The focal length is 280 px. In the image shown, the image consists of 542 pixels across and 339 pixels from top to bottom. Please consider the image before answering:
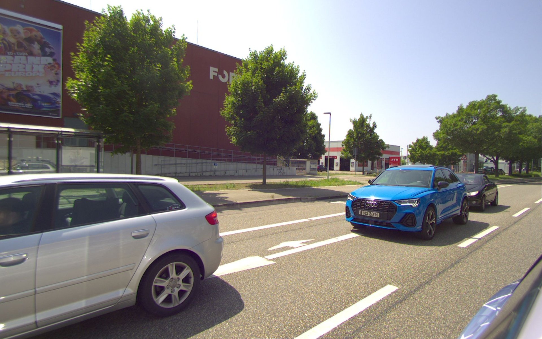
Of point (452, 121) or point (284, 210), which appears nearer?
point (284, 210)

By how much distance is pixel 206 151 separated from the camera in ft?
91.1

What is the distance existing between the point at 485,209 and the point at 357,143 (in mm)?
29727

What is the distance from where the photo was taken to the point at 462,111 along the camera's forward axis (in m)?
37.1

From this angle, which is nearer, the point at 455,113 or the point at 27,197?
the point at 27,197

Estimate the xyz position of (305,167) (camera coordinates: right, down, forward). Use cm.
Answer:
(450, 18, 3348)

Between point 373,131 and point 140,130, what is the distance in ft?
119

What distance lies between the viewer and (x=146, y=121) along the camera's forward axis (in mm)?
11771

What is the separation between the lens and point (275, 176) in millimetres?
26942

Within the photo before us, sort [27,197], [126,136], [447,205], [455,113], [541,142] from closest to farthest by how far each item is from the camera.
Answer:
[27,197] → [447,205] → [126,136] → [455,113] → [541,142]

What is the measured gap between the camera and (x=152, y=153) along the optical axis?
24433 millimetres

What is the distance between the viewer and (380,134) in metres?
39.4

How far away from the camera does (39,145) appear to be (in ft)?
63.9

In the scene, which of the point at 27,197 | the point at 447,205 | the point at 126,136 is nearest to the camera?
the point at 27,197

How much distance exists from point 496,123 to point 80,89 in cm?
4317

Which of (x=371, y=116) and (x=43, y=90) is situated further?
(x=371, y=116)

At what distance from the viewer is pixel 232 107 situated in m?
16.8

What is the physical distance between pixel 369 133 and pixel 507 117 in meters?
17.9

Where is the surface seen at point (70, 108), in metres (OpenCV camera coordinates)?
(-14.45, -4.09, 20.55)

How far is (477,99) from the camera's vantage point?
3627cm

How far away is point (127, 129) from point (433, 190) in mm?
10978

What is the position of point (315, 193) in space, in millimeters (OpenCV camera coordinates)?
(2543, 1383, 14701)

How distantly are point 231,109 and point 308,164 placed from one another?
17846 mm
